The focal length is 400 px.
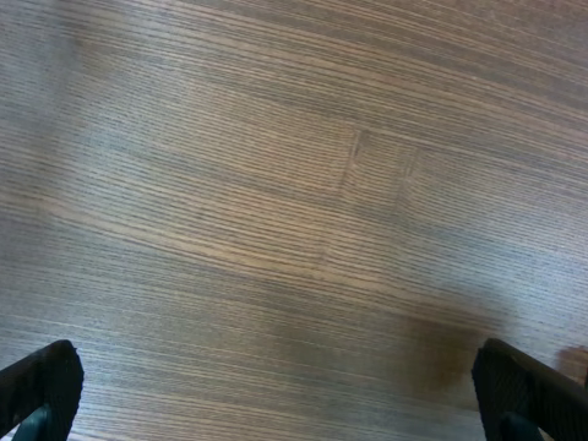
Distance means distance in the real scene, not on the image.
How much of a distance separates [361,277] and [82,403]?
186 mm

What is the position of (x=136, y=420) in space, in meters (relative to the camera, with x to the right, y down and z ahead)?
(-0.097, 0.123, 0.240)

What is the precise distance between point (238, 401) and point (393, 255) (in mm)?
133

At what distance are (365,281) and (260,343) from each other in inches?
2.98

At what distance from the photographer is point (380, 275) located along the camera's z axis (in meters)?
0.25

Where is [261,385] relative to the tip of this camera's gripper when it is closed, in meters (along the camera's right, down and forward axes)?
(-0.016, 0.069, 0.152)

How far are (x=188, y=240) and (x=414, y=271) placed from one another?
0.462 ft

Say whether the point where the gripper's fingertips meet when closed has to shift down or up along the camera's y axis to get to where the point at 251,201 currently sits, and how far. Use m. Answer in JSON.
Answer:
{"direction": "up", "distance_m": 0.045}

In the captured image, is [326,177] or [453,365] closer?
[326,177]

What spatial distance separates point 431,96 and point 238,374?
0.678 ft

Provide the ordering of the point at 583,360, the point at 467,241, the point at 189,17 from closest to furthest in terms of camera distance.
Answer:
the point at 189,17 → the point at 467,241 → the point at 583,360

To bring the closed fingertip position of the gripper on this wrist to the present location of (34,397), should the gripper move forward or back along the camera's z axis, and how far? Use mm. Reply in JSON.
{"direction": "back", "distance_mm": 19}

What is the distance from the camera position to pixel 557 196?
260 millimetres

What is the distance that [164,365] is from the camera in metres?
0.24

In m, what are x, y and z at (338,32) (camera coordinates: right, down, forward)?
(0.026, -0.109, 0.230)

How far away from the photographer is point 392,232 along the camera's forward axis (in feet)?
0.81

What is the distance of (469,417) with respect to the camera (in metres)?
0.27

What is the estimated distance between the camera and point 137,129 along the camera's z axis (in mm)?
221

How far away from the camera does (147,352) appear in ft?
0.77

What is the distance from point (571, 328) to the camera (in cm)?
27.2

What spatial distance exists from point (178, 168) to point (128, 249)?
2.18 inches

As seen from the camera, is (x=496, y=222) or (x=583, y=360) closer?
(x=496, y=222)

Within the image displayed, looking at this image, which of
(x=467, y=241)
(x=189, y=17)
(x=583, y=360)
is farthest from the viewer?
(x=583, y=360)

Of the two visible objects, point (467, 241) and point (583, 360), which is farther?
point (583, 360)

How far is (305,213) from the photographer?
0.24m

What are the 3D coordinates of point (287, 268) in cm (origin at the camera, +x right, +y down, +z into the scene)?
(-0.4, 2.9, 24.1)

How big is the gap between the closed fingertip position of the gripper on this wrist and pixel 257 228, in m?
0.14
